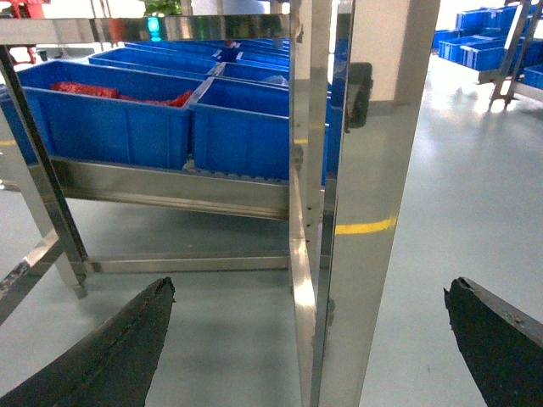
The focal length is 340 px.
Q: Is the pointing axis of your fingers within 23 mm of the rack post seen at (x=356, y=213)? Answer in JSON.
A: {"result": false}
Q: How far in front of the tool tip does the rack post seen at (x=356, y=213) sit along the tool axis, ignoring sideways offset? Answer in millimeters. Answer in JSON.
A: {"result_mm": 89}
